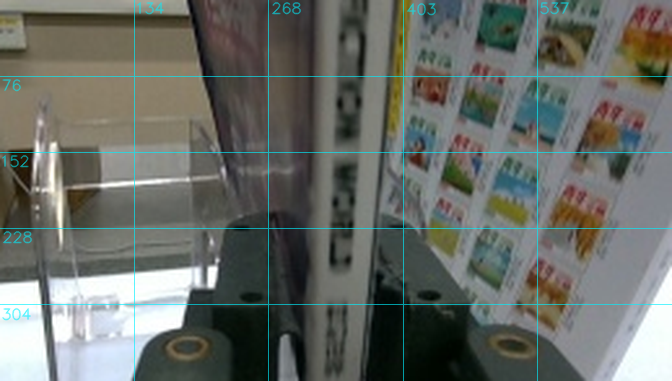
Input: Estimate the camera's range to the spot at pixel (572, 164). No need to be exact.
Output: 10 in
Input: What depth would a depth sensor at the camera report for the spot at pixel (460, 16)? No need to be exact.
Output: 11 in
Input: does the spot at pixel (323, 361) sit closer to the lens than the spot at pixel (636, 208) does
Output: yes
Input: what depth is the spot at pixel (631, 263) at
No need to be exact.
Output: 9 in
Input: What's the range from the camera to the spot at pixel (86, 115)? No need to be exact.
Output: 56 in
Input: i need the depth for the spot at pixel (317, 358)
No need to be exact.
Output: 3 in
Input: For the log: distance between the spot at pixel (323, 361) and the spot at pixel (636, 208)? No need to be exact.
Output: 8 in
